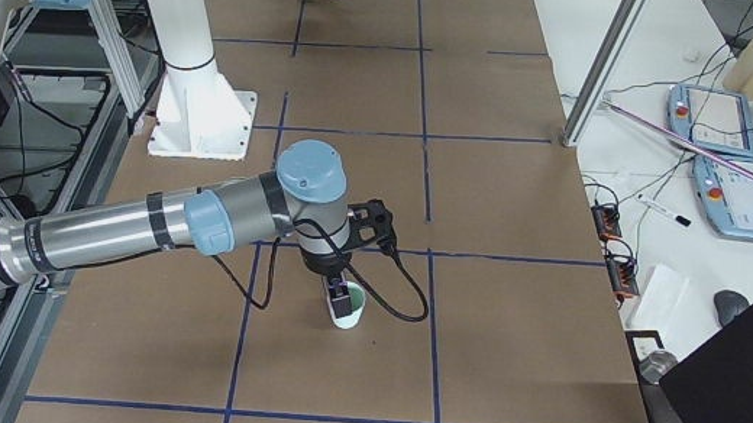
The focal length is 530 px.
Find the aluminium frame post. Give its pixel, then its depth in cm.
(627, 31), 114.9 cm
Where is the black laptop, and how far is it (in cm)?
(736, 391), 82.5 cm
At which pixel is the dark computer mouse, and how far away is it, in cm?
(727, 303), 125.4 cm
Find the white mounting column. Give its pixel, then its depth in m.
(196, 112), 1.360 m
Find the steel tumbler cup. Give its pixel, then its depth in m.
(655, 365), 1.088 m
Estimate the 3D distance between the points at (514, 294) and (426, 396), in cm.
31.8
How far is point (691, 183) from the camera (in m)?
1.506
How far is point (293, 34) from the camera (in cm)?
174.6
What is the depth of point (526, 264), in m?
1.222
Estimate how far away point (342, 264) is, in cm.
75.5
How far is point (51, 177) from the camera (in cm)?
235.1
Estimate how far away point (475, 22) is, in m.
1.791
